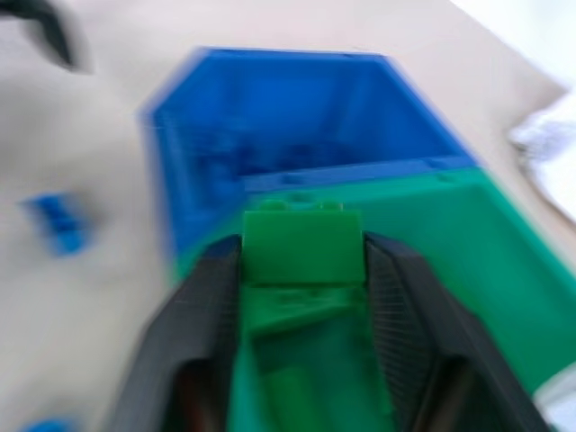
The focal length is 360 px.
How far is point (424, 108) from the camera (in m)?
0.234
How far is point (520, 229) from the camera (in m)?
0.185
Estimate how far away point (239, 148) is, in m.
0.257
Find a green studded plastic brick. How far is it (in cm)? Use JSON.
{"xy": [302, 247], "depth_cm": 9.3}
